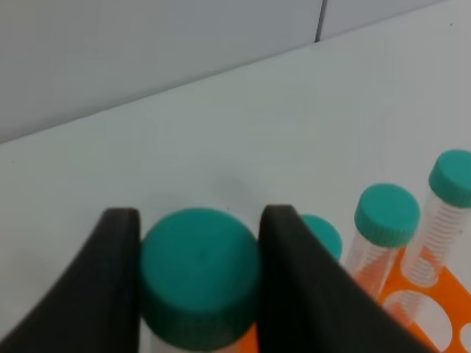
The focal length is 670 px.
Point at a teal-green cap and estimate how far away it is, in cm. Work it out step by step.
Pixel: (200, 258)
Edges: (140, 279), (259, 279)
Size in pixels = 259 - 140 = 119 px
Real size ≈ 1.8 cm
Distance = focal length × real size / size in pixels = 670 × 1.8 / 119 = 10.1 cm
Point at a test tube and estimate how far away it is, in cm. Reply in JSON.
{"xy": [388, 210], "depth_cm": 23.5}
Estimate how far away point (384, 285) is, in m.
0.284
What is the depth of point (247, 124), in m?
0.442
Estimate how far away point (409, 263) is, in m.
0.288
